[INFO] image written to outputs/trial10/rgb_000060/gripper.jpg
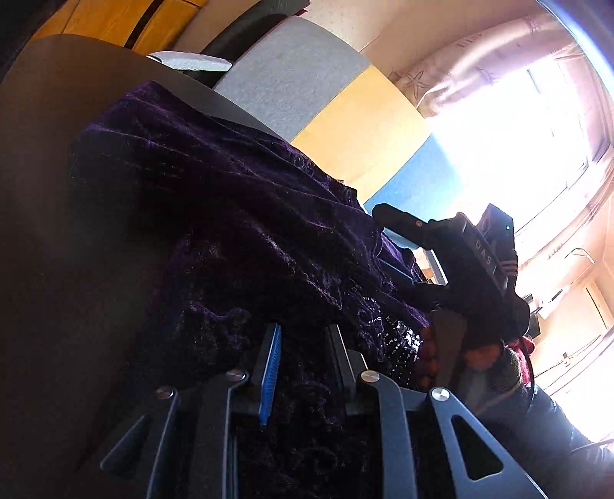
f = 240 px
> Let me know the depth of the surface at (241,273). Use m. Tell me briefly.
About 0.141 m from the camera.
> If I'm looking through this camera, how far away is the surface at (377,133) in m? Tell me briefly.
The depth is 0.818 m.
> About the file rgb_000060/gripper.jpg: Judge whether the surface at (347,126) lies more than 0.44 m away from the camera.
Yes.
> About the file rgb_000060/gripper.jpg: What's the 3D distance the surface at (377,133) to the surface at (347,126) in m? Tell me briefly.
My estimate is 0.129 m.
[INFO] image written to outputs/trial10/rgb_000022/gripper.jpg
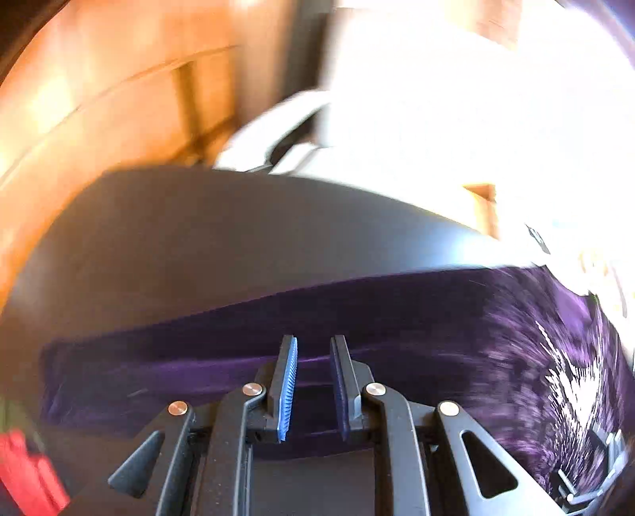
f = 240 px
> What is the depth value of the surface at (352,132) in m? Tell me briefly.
0.739 m.
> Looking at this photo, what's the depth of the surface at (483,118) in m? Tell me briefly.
0.530 m or so.
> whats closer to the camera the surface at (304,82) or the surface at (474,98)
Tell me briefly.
the surface at (474,98)
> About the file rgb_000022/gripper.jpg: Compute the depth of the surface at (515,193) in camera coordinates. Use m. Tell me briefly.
0.571 m, roughly.
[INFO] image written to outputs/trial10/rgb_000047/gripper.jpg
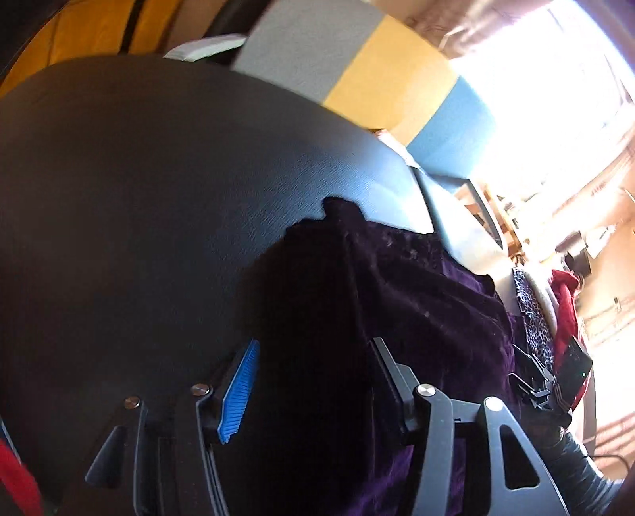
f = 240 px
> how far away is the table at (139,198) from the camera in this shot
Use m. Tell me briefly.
Maybe 0.139 m.
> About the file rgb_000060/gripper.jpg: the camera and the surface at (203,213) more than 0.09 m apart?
Yes.
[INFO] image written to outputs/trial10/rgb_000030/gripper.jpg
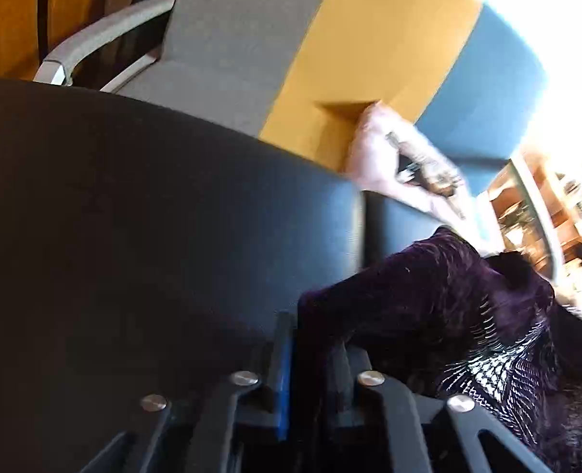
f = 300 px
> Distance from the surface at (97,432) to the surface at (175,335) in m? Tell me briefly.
It's about 0.104 m.
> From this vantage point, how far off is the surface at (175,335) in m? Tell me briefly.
0.204 m or so.
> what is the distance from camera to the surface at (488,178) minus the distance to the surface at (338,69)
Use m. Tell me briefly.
By about 0.165 m.
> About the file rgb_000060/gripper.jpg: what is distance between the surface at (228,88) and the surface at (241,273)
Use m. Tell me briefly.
I get 0.920 m.
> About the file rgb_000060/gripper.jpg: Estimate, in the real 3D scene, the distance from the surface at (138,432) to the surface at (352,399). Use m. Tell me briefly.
They're about 0.067 m apart.
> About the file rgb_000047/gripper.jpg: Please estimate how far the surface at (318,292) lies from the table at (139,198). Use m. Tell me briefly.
Approximately 0.146 m.
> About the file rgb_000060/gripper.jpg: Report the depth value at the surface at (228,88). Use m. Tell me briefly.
About 0.696 m.
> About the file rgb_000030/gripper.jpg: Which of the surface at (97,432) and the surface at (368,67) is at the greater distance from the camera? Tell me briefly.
Farther: the surface at (368,67)
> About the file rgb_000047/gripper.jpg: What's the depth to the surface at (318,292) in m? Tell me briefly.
Looks like 0.140 m.
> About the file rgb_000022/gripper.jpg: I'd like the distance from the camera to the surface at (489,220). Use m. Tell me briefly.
Somewhere near 0.583 m.
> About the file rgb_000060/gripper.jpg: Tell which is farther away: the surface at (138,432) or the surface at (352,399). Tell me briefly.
The surface at (352,399) is further away.
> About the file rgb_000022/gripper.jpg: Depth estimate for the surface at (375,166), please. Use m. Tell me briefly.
Roughly 0.690 m from the viewpoint.
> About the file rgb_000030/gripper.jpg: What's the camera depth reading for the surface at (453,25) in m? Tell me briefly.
Estimated at 0.535 m.
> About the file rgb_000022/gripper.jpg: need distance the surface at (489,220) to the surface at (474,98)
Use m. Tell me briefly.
0.409 m or so.
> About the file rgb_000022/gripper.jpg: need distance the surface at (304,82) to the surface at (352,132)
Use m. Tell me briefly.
About 0.270 m.
